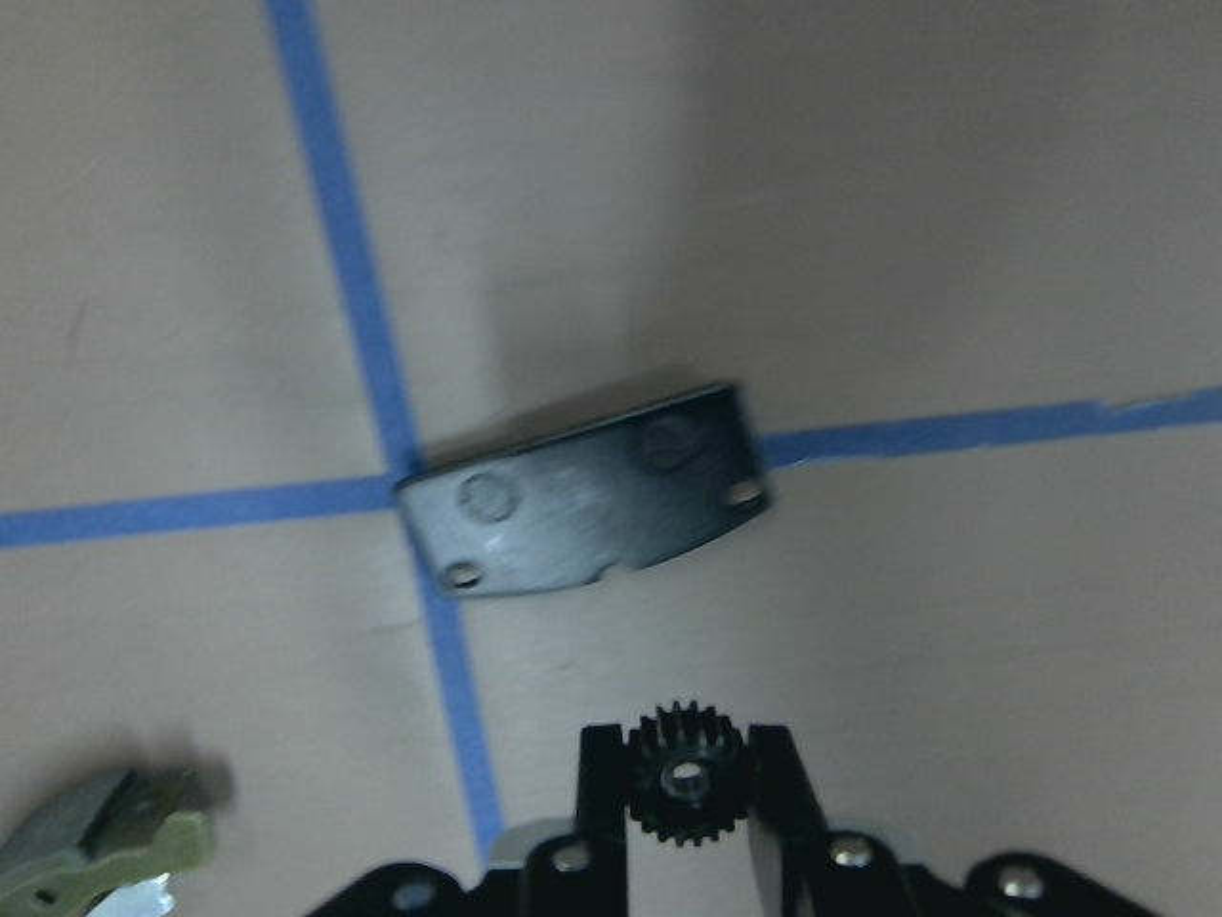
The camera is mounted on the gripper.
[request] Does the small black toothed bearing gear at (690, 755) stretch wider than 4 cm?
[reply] no
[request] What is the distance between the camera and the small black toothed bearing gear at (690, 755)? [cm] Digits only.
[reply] 14.4
